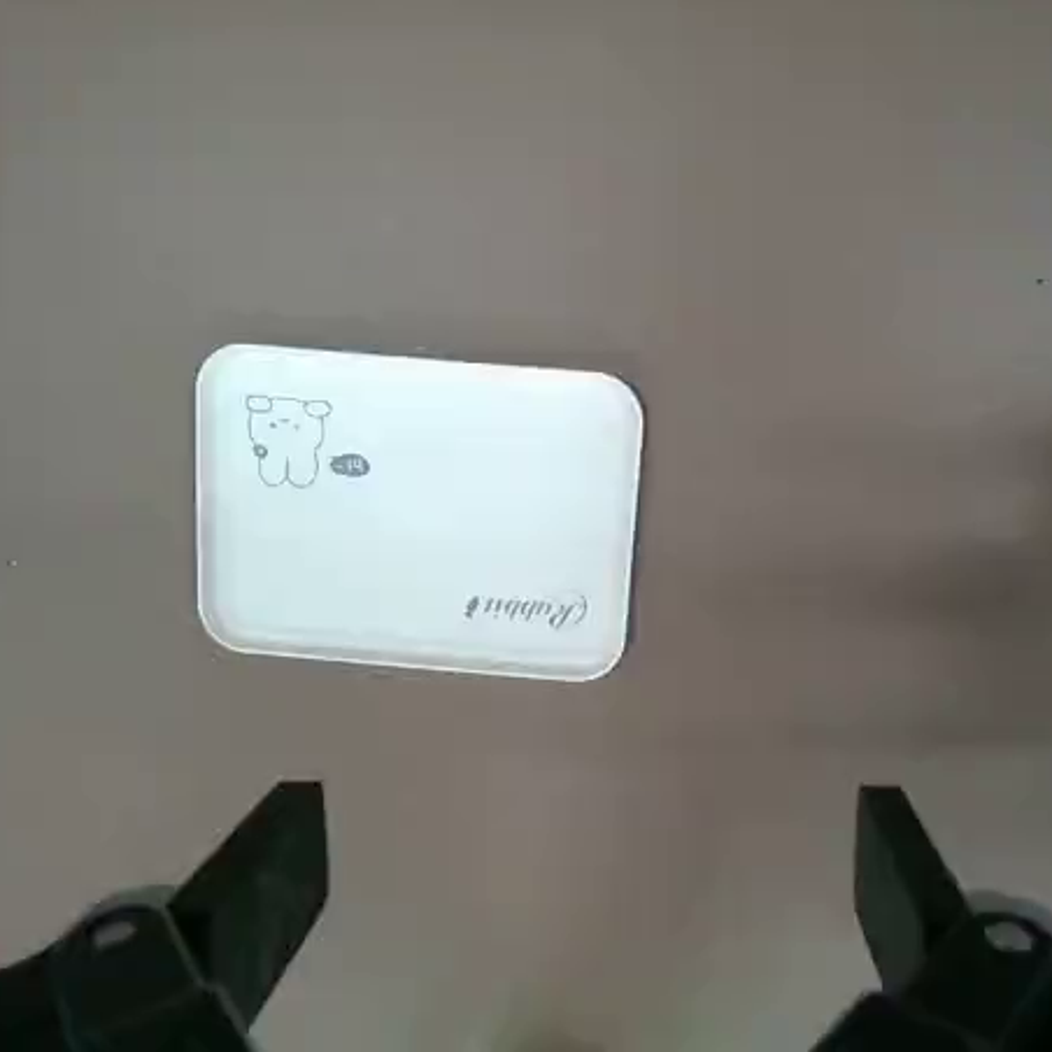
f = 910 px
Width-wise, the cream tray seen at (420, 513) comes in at 22.2 cm.
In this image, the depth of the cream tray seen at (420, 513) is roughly 63.9 cm.
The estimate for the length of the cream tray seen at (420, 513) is 31.3 cm.
